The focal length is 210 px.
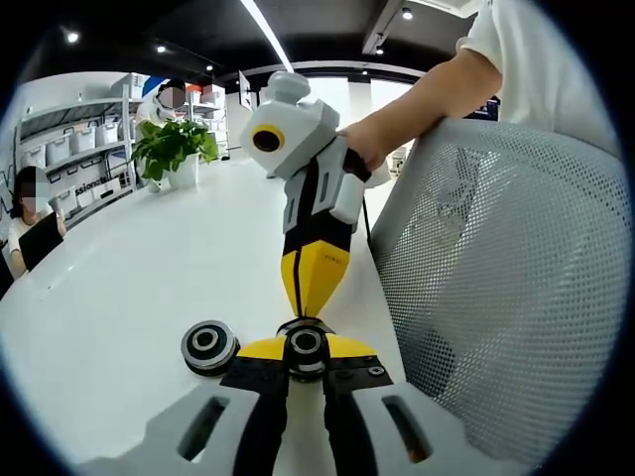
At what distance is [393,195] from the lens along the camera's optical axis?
0.861ft

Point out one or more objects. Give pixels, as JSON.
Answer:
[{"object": "dark rubber ring", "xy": [189, 350]}]

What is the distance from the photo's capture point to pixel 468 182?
0.512 feet

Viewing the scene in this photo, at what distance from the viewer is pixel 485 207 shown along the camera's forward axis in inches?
5.32

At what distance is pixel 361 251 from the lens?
0.253 m

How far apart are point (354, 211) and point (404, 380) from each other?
0.121m

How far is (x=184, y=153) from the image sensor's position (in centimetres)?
60.7

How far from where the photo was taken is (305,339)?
12.6 cm

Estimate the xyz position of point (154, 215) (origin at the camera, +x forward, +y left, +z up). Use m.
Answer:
(0.428, 0.414, 0.065)

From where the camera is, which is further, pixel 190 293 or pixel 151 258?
pixel 151 258

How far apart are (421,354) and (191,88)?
16.800ft

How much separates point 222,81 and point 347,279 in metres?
6.091

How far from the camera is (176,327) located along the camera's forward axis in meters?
0.146

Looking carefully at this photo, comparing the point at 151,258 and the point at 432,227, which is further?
the point at 151,258

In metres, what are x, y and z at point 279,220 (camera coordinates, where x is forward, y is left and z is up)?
(0.347, 0.057, 0.034)

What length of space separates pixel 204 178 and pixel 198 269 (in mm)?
787

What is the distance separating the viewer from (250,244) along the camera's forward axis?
0.278m

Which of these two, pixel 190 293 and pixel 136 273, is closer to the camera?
pixel 190 293
